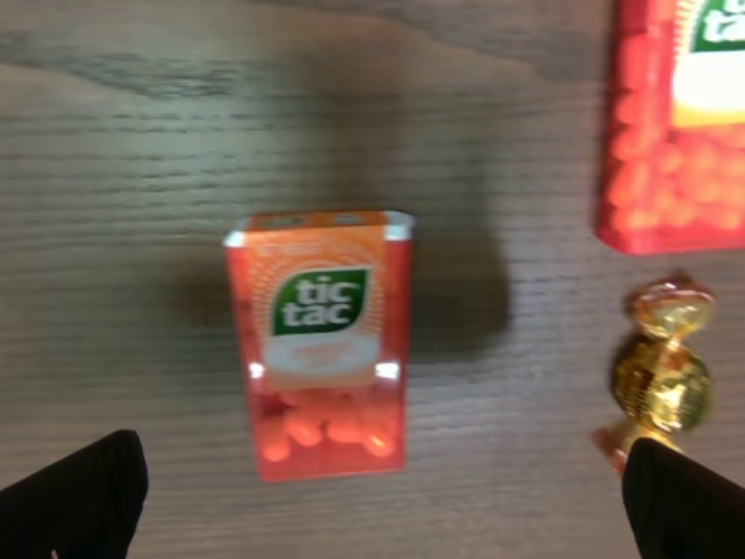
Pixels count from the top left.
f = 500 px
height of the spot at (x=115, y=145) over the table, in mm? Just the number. 0
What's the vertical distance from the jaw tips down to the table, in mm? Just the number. 35
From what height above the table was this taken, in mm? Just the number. 115
